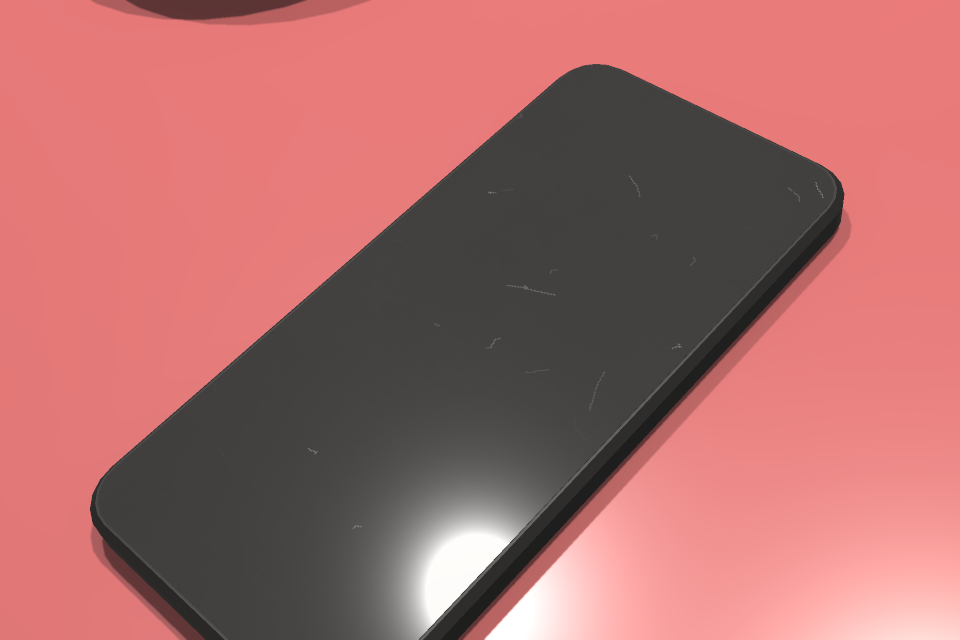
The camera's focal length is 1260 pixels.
Prompt: Range to the surface at column 739, row 292? Roughly is fine.
Response: About 9 inches.

Prompt: Now find how far the surface at column 562, row 347 is from the surface at column 581, row 131. Roughly is fine.
Response: About 2 inches.

Prompt: How far does the phone at column 468, row 372 lie from the point of view of this shot? Roughly is fine.
Response: About 9 inches.

Prompt: What is the depth value of the surface at column 277, row 69? Roughly is fine.
Response: About 12 inches.

Prompt: From where the camera sits, does the surface at column 688, row 607 lie nearer than the surface at column 360, row 313? True or false?
Response: True.

Prompt: Quick one: the surface at column 479, row 75 nearer the lens than the surface at column 562, row 347? True or false?
Response: False.

Prompt: What's the distance from my viewpoint to the surface at column 581, row 131? Roughly is fine.
Response: About 10 inches.

Prompt: how far apart the surface at column 739, row 292 and the phone at column 468, row 372
Roughly is fine.
Response: About 2 inches.

